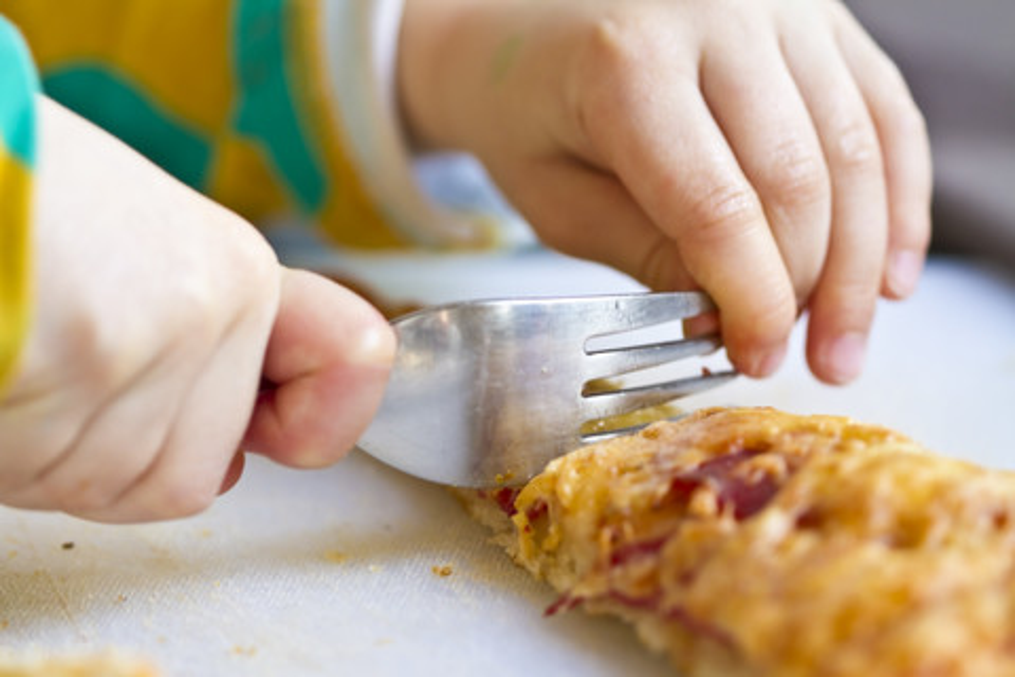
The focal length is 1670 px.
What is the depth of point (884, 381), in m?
0.35
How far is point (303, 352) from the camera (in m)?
0.23
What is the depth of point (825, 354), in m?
0.33
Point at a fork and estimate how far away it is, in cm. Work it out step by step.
Location: (527, 381)
Opposite edges: (362, 436), (717, 339)
Size in pixels = √((717 − 362)² + (436 − 339)²) = 368 px
Physical size ≈ 5.8 cm
Depth = focal length × physical size / size in pixels = 1670 × 5.8 / 368 = 26.3 cm
